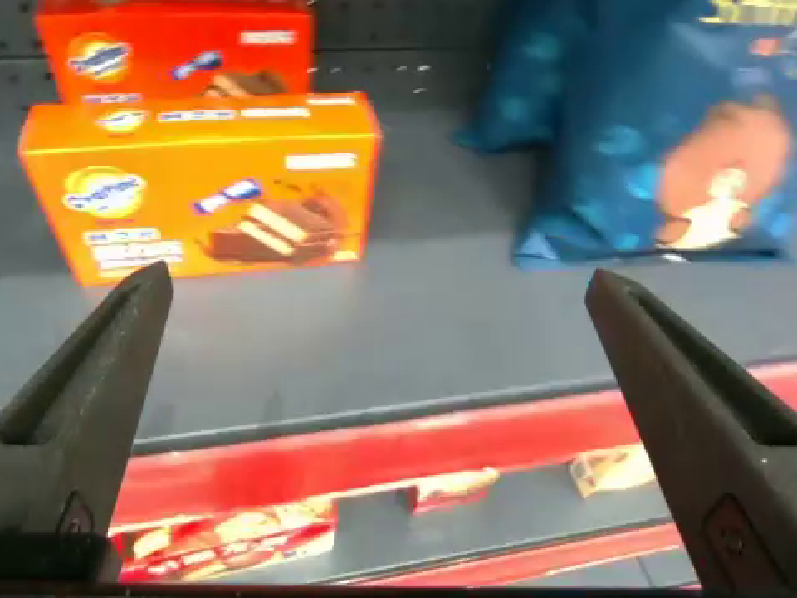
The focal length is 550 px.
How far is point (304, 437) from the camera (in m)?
0.277
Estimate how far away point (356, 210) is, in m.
0.322
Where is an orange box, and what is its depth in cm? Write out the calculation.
Position in the image: (216, 185)
Endpoints: (39, 196), (372, 181)
Size in the image = √((372 - 39)² + (196 - 181)²) = 333 px
Actual size ≈ 17.3 cm
Depth = focal length · actual size / size in the image = 550 · 17.3 / 333 = 28.6 cm
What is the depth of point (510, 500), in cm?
67.5
